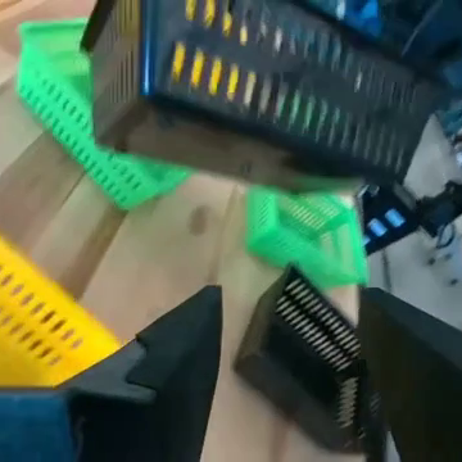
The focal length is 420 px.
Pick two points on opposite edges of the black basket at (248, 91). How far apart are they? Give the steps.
Real span ≈ 16.9 cm
Edges: (83, 48), (423, 128)
Span in pixels = √((423 - 83)² + (128 - 48)²) = 349 px
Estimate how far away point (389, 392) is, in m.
0.09
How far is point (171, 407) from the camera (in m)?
0.06
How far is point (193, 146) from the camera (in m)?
0.18
